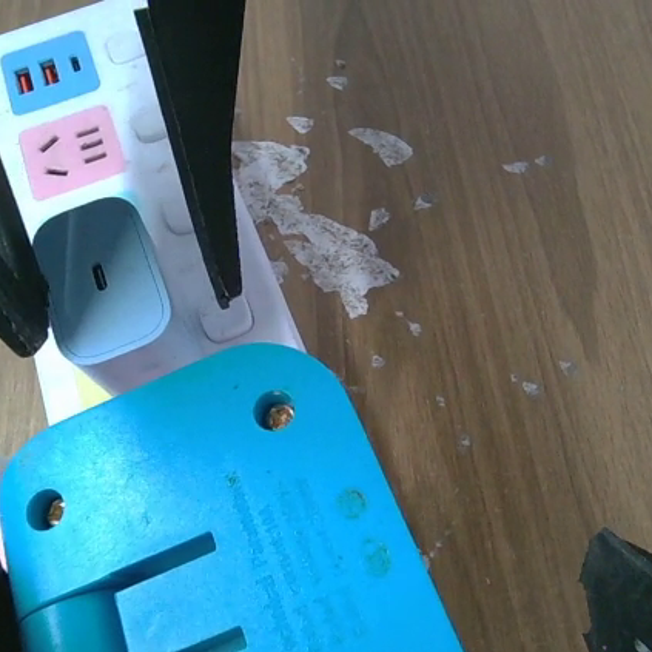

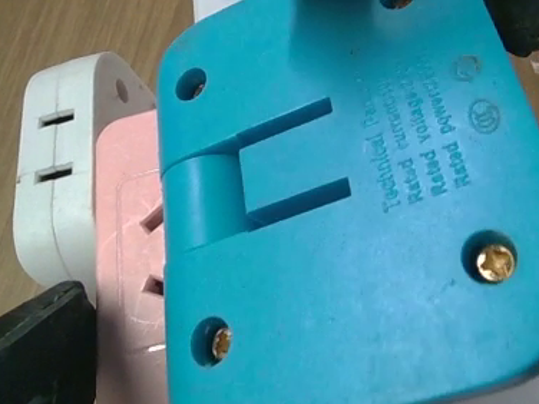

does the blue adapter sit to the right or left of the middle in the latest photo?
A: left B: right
B
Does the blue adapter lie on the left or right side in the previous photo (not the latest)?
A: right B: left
B
